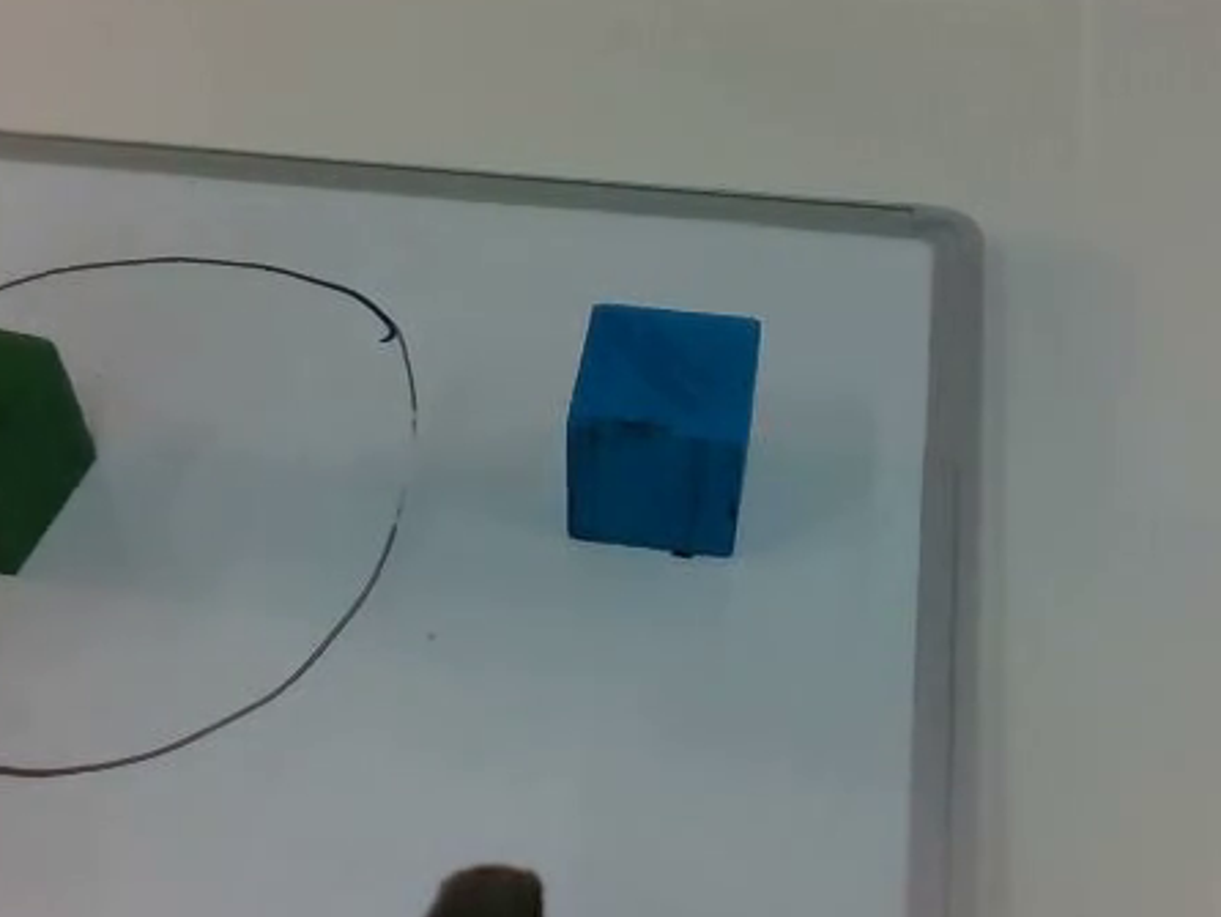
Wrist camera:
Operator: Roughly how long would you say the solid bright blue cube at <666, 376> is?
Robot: around 2.7 in
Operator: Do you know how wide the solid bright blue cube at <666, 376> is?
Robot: around 1.9 in
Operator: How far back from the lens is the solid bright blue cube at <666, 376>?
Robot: around 18.3 in
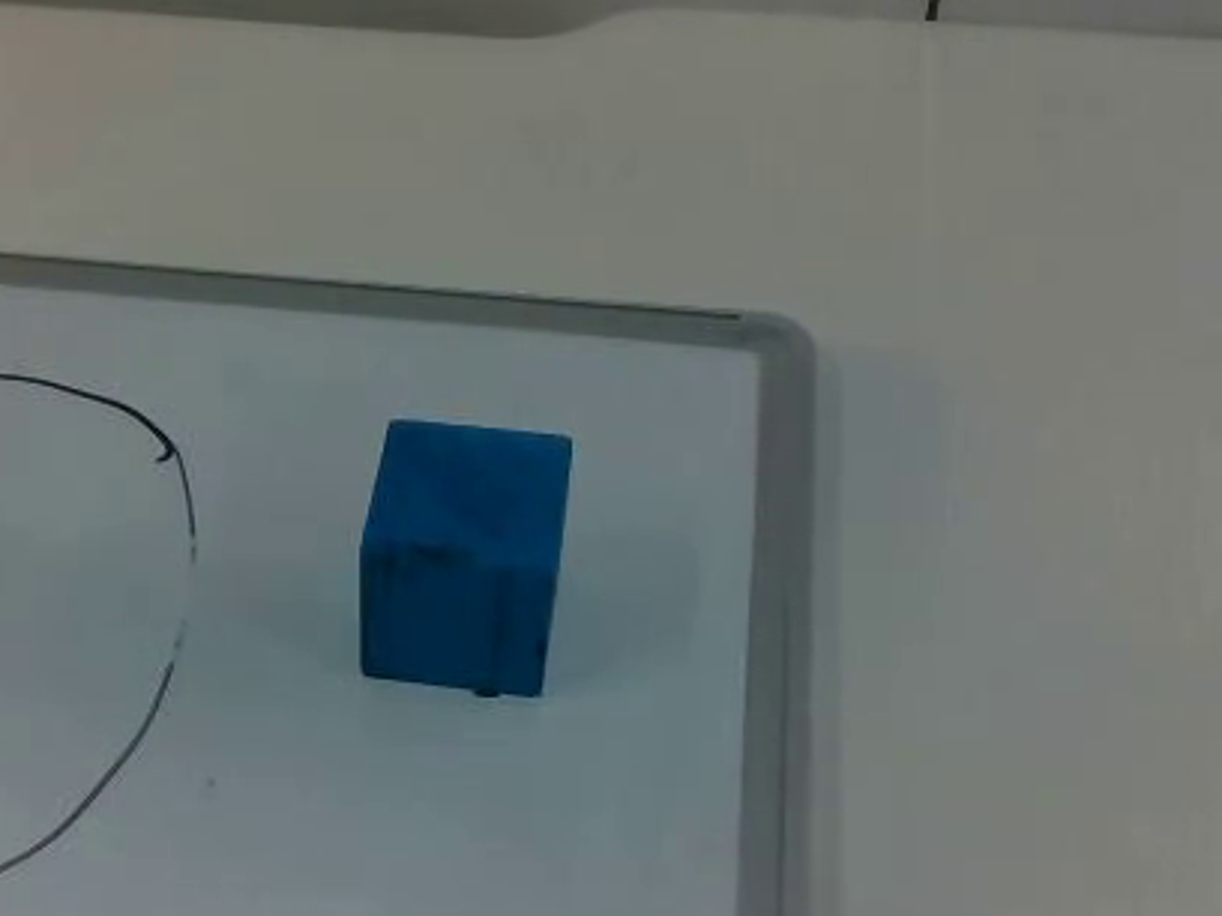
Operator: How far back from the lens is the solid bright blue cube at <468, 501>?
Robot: around 18.3 in
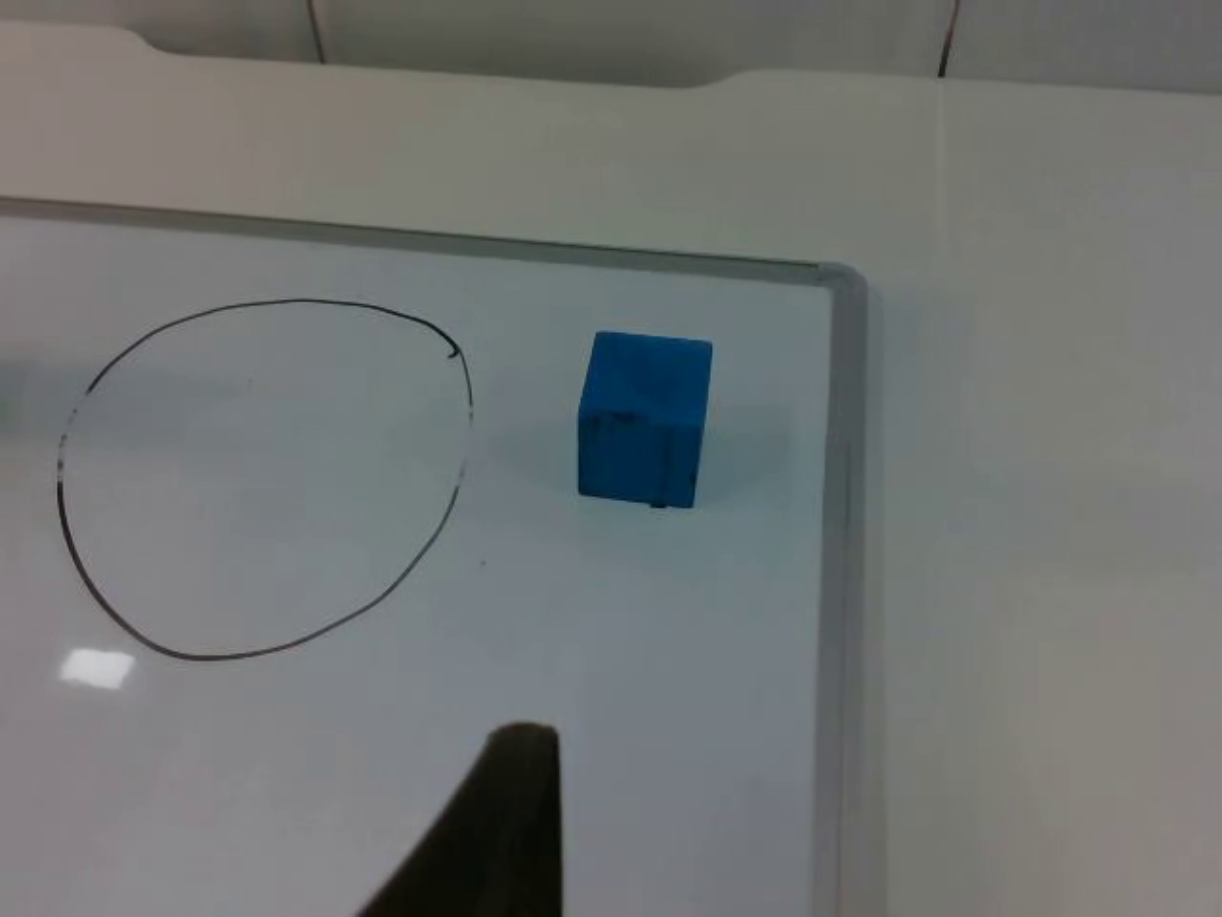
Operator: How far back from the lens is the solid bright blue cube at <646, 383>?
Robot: around 18.3 in
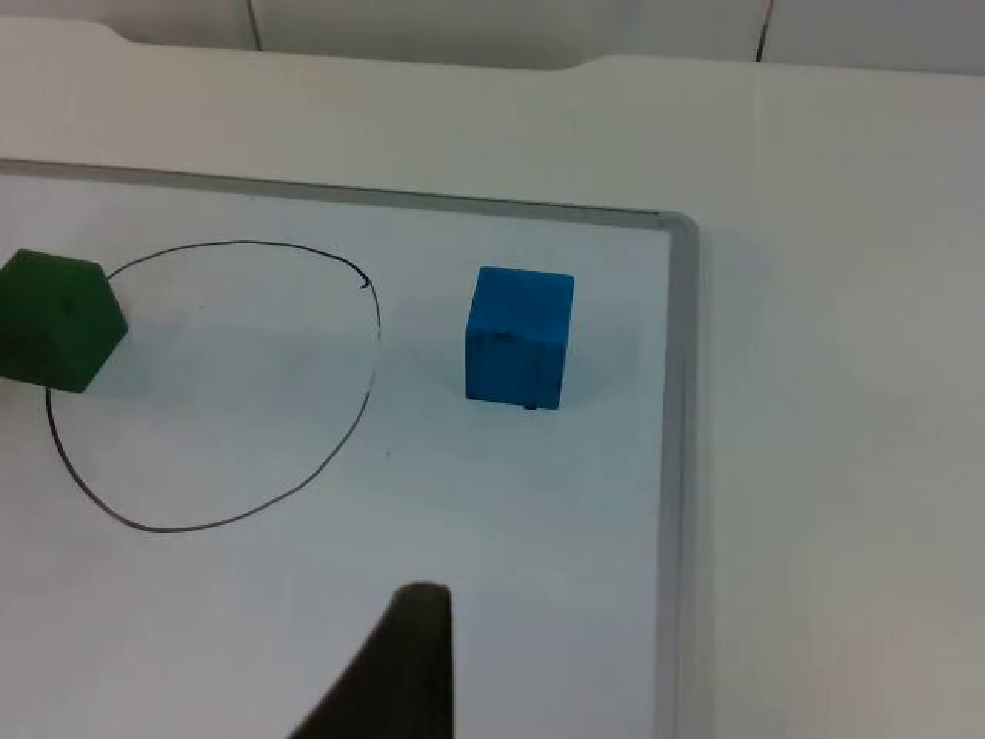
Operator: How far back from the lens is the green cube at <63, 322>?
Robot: around 18.4 in
